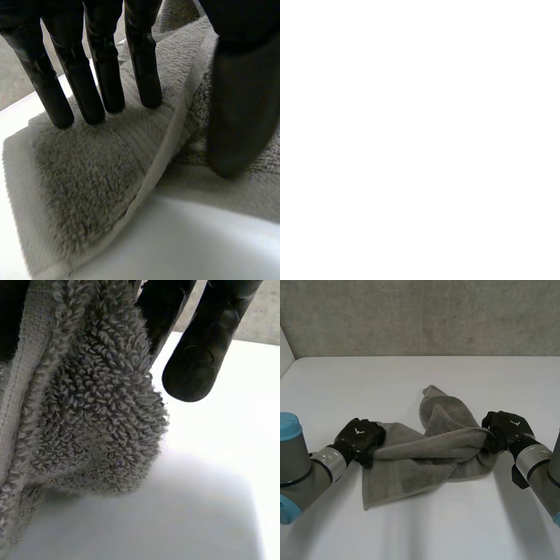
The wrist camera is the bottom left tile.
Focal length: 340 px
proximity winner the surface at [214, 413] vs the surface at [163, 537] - the surface at [163, 537]
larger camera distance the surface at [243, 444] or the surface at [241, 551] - the surface at [243, 444]
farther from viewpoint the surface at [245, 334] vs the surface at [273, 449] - the surface at [245, 334]
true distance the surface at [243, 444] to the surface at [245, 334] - 32.1 cm
